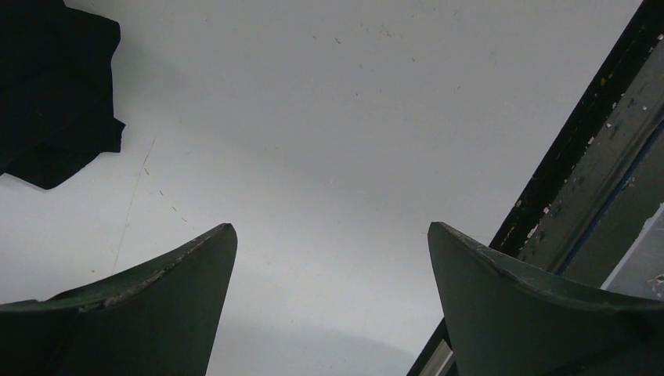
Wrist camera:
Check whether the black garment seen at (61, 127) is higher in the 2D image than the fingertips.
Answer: yes
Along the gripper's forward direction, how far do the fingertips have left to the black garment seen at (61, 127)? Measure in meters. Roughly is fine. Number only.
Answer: 0.09
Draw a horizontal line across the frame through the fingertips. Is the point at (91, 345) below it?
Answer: yes
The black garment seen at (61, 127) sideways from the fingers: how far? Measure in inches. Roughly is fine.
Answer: left by 7
